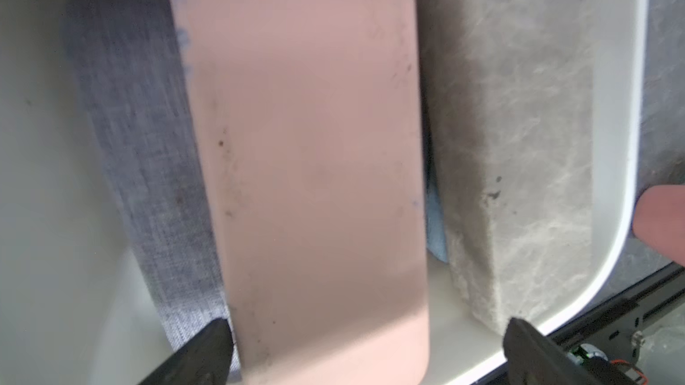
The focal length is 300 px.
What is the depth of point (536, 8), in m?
0.108
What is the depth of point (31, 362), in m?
0.092
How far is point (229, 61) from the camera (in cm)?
7.8
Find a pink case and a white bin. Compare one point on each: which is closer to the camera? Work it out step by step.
Pink case: at (306, 120), depth ≈ 8.6 cm
White bin: at (630, 75), depth ≈ 13.6 cm
Comparison: 8.6 < 13.6
Answer: pink case
